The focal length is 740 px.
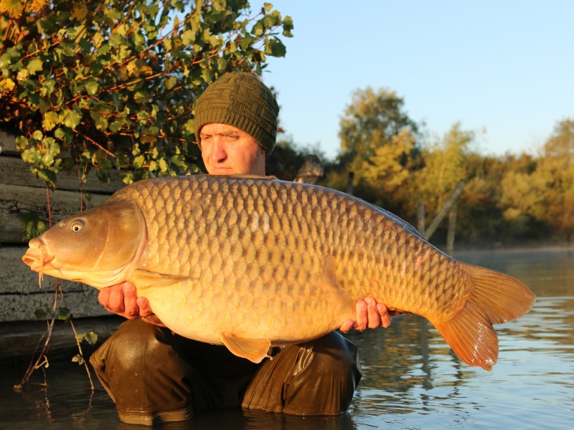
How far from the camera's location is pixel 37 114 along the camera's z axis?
178 inches

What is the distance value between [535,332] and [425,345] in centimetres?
112

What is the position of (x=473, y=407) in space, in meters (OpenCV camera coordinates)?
(0.85, 0.88, 3.37)

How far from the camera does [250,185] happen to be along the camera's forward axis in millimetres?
2610

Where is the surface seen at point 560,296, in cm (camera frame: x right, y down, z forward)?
(349, 104, 942)

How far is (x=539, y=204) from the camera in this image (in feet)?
128

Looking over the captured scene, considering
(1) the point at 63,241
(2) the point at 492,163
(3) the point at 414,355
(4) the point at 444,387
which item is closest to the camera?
(1) the point at 63,241

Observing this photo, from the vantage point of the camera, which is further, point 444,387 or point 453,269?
point 444,387

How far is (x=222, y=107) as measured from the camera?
3511 millimetres

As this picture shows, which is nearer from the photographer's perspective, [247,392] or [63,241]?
[63,241]

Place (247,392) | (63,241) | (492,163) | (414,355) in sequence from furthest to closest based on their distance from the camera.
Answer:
(492,163)
(414,355)
(247,392)
(63,241)

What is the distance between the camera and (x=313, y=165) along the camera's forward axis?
20.2ft

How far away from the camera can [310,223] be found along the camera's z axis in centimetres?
258

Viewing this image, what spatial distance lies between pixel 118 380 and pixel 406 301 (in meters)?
1.20

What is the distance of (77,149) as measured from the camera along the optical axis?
15.2ft

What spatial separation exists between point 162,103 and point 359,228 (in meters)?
3.15

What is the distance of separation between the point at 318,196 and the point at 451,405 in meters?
1.38

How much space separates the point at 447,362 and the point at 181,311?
2.69m

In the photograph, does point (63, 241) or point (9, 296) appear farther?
point (9, 296)

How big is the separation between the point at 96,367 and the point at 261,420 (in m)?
0.72

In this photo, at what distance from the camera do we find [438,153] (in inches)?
1438

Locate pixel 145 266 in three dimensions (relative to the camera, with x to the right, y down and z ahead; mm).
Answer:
(-481, 177, 2494)

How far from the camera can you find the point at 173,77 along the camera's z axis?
4.73 meters
